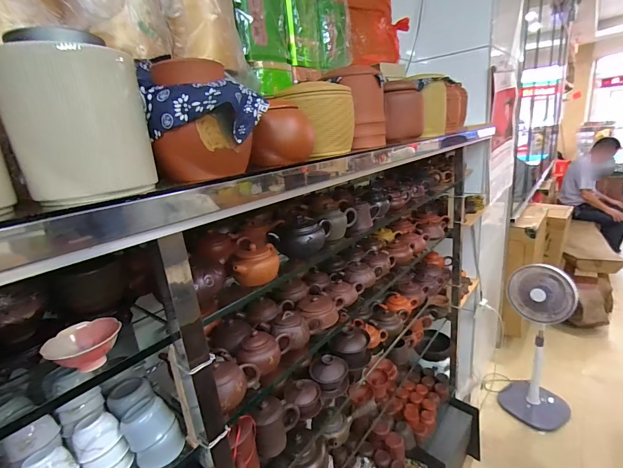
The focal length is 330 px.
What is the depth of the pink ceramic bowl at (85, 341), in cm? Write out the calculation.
Endpoints: (41, 355), (121, 323)
Physical size ~ 9.9 cm
Size in pixels = sqrt((121 - 41)**2 + (355 - 323)**2) = 86 px
Depth = focal length * physical size / size in pixels = 330 * 9.9 / 86 = 38.0 cm
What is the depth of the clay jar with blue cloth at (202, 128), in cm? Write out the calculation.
Endpoints: (144, 103), (269, 103)
Physical size ~ 14.8 cm
Size in pixels = 269 - 144 = 125 px
Depth = focal length * physical size / size in pixels = 330 * 14.8 / 125 = 39.1 cm
